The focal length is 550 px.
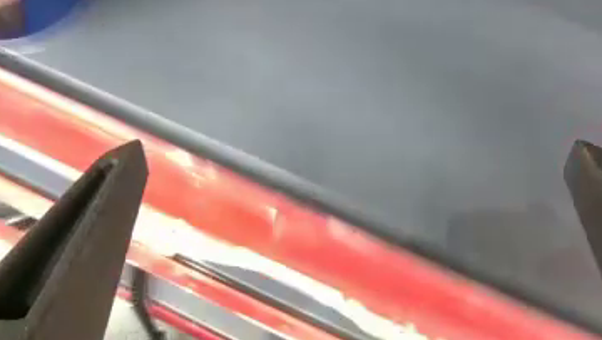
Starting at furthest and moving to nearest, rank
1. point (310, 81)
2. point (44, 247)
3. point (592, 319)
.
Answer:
1. point (310, 81)
2. point (592, 319)
3. point (44, 247)

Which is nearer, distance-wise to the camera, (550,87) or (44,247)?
(44,247)

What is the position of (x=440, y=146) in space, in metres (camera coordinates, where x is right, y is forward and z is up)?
(0.058, 0.230, 0.009)

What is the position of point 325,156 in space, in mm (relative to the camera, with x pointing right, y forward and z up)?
(9, 227, 5)

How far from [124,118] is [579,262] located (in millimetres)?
192

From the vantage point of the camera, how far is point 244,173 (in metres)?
0.225

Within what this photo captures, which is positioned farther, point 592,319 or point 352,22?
point 352,22

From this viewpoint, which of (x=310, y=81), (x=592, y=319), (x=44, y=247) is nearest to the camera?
(x=44, y=247)

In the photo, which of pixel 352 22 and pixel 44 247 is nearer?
pixel 44 247

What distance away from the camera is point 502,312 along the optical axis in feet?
0.671

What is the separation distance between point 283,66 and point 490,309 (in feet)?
0.434

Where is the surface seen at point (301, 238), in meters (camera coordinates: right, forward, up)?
(0.000, 0.221, -0.028)

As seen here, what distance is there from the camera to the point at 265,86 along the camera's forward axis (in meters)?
0.241

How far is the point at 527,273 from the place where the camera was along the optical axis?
208 mm

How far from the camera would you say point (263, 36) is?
0.253 m

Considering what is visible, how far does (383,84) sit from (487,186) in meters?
0.062

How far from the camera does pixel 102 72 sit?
243 millimetres

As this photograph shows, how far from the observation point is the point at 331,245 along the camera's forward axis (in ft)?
0.710

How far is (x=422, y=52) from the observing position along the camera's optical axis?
251mm

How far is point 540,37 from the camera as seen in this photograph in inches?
10.10

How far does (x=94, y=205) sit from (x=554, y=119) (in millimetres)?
205

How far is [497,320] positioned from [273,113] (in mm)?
121
